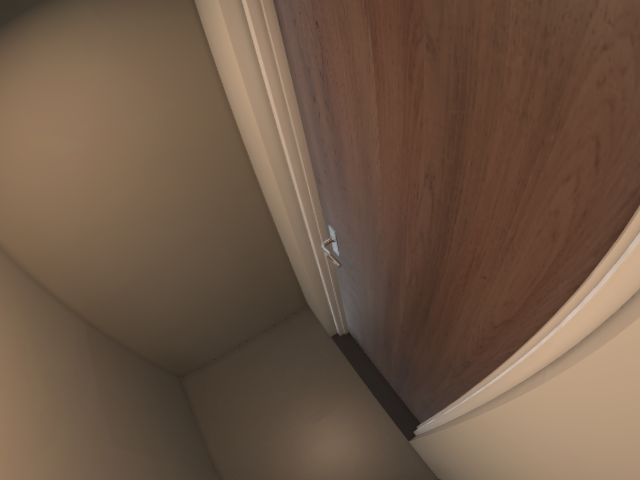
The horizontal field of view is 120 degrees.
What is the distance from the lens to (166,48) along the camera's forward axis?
29.62 inches

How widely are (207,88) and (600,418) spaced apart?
4.016 feet

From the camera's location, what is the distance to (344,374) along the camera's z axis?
1.77 metres

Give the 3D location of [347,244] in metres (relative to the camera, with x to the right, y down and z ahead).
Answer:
(0.094, 0.015, 1.046)

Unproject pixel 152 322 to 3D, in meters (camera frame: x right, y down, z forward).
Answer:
(-0.901, 0.444, 1.435)

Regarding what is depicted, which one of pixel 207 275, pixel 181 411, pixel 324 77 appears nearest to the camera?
pixel 324 77

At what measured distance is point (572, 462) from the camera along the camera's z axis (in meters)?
0.23

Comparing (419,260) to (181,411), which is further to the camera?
(181,411)

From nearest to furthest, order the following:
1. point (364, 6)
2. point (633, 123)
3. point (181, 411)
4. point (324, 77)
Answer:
point (633, 123) < point (364, 6) < point (324, 77) < point (181, 411)

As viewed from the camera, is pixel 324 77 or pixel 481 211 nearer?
pixel 481 211

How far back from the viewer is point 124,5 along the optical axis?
1.920ft

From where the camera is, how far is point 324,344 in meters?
1.93

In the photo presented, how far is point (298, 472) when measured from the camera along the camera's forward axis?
1407 millimetres

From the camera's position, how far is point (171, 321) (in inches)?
59.43

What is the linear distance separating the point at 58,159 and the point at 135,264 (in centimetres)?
58.3

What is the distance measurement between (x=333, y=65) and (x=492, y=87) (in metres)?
0.35

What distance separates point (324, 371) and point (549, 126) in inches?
72.53

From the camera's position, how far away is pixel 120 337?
1.36 metres

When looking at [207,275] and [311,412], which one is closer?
[207,275]

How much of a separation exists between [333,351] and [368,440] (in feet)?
2.04

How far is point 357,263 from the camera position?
1.05 m

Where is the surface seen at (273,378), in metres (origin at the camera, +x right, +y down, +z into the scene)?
(-0.300, 0.894, 1.821)

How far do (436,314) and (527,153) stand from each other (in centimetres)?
50.4
